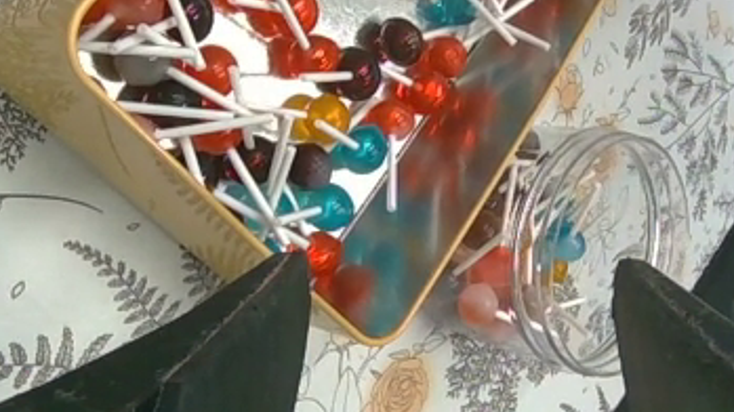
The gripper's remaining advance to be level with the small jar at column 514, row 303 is 2.6 inches.
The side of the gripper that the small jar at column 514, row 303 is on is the right.
